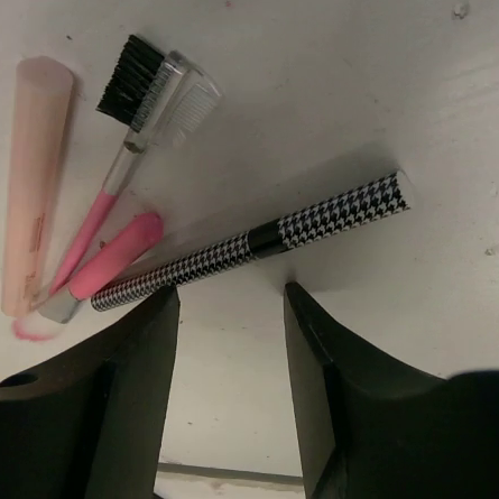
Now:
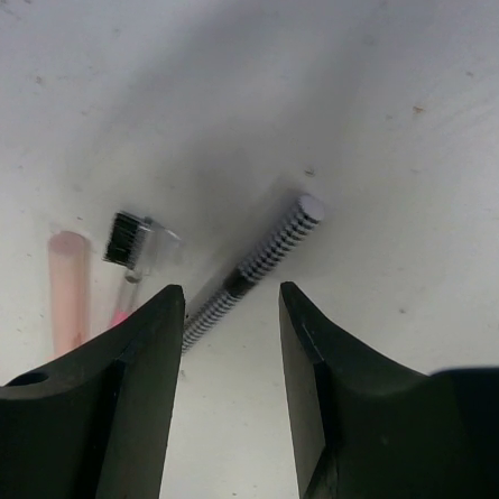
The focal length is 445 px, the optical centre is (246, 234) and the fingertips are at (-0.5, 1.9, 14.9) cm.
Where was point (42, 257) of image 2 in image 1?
[5, 92]
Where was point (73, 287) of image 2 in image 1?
[44, 144]
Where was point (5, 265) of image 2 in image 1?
out of view
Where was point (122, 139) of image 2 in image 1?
out of view
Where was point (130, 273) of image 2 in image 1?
[133, 137]
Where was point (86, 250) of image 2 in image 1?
[73, 93]
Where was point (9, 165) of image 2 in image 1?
out of view
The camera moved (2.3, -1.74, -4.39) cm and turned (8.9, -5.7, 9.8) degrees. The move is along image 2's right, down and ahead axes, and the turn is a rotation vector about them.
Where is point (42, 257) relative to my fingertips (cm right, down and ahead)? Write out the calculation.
Match in image 1: (5, 92)
Lens distortion: small
With the camera's turn undone = (5, 92) rotated by (-8.9, 5.7, -9.8) degrees = (52, 205)
Shift in y = 205 - 257 = -52 px
Pixels from centre = 205 - 234 = -29 px
Depth = (focal length * move down - pixels from centre * move ahead) / shift = (445 * (-1.74) - (-29) * (-4.39)) / (-52) = (-774.3 - 127.31) / (-52) = -901.61 / (-52) = 17.3 cm
Right of the camera = (x - centre x) * depth / focal length = (42 - 246) * 17.3 / 445 = -7.9 cm
Down from the camera = (y - centre y) * depth / focal length = (257 - 234) * 17.3 / 445 = 0.9 cm
From the fingertips = (right, down, depth) - fingertips = (-7.9, 0.9, 17.3) - (-0.5, 1.9, 14.9) = (-7.4, -1.0, 2.4) cm
Between the fingers? no
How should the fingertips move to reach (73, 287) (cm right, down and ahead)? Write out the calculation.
Match in image 1: (44, 144)
Lens distortion: small
With the camera's turn undone = (44, 144) rotated by (-8.9, 5.7, -9.8) degrees = (92, 246)
Shift in y = 246 - 287 = -41 px
Pixels from centre = 246 - 234 = 12 px
Depth = (focal length * move down - pixels from centre * move ahead) / shift = (445 * (-1.74) - 12 * (-4.39)) / (-41) = (-774.3 - (-52.68)) / (-41) = -721.62 / (-41) = 17.6 cm
Right of the camera = (x - centre x) * depth / focal length = (73 - 246) * 17.6 / 445 = -6.8 cm
Down from the camera = (y - centre y) * depth / focal length = (287 - 234) * 17.6 / 445 = 2.1 cm
From the fingertips = (right, down, depth) - fingertips = (-6.8, 2.1, 17.6) - (-0.5, 1.9, 14.9) = (-6.3, 0.2, 2.7) cm
Between the fingers? no
